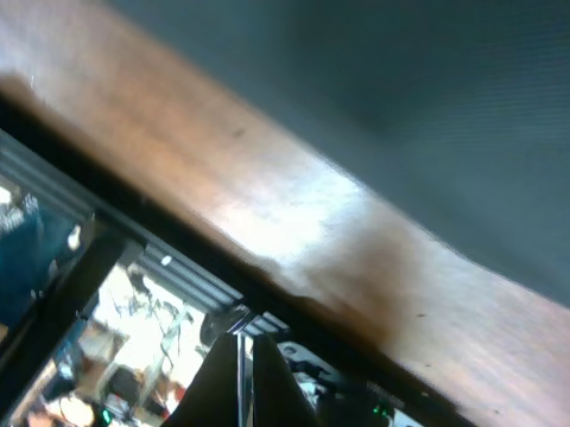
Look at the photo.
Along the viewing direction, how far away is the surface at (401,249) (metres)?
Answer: 0.226 metres or so.
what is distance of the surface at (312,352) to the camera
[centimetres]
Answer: It's 30.2 centimetres away.
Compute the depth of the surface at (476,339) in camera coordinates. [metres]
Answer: Estimated at 0.271 metres.
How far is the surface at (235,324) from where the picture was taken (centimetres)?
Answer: 29.7 centimetres.
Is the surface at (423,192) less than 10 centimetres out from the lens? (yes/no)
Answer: no
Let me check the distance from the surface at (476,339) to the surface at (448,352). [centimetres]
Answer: About 3.1 centimetres, straight-line.
